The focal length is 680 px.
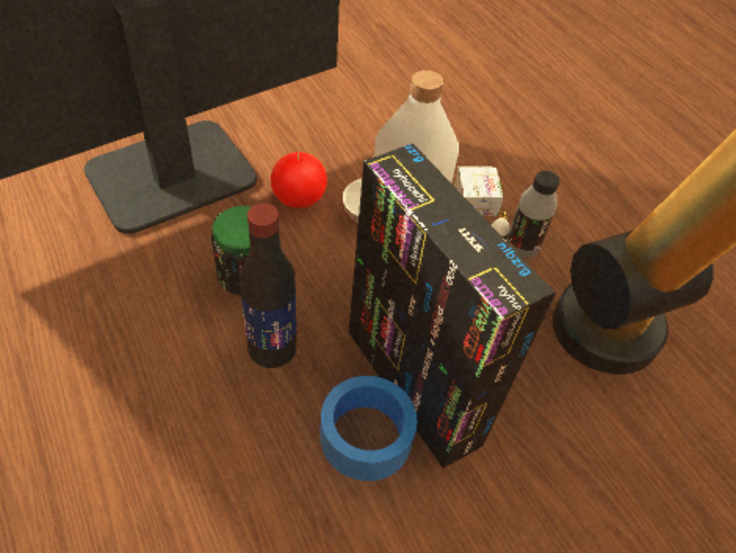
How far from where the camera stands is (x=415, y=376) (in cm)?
71.3

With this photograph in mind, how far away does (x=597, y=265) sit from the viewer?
767mm

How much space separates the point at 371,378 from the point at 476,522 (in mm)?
184

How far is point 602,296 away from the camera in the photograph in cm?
77.3

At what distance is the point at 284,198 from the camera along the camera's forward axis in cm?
93.9

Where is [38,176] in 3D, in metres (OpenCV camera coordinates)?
(-0.488, -0.149, 0.983)

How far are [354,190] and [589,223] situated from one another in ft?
1.11

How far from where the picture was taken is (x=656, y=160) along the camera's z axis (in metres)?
1.10

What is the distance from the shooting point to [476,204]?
0.97 metres

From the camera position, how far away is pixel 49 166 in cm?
99.7

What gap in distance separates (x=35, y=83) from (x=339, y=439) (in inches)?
21.35

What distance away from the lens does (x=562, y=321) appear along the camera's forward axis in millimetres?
842

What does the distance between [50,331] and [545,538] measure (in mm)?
617

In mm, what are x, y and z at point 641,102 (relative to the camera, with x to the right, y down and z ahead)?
(459, -293, 1189)

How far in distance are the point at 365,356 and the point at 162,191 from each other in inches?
15.44

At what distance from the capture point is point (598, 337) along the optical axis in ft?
2.71

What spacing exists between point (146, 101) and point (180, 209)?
158 mm

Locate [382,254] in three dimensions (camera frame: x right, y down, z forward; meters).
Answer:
(0.014, -0.021, 0.671)
